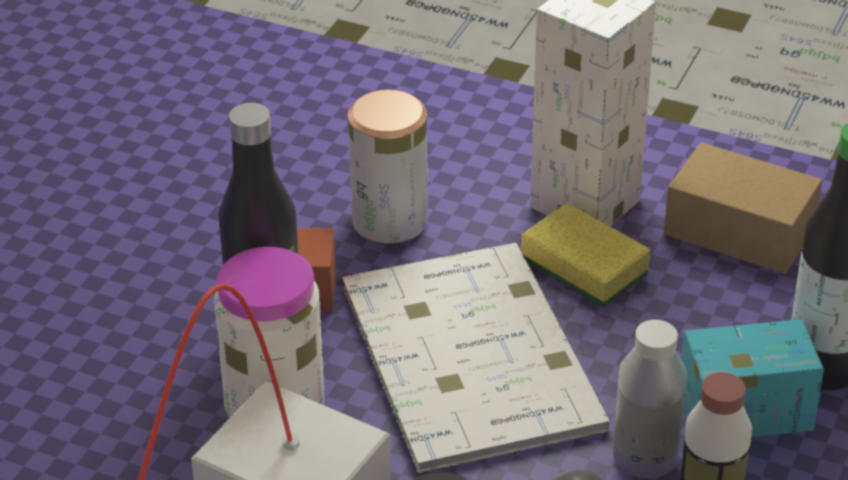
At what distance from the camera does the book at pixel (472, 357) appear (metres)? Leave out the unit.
1.59
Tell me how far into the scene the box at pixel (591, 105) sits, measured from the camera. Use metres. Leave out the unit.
1.64
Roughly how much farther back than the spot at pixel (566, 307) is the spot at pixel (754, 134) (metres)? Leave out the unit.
1.37
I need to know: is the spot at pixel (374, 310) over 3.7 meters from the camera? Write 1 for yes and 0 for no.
0
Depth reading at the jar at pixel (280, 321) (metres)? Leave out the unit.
1.46
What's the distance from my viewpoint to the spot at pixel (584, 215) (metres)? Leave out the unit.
1.70
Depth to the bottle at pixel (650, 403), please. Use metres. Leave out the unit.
1.45
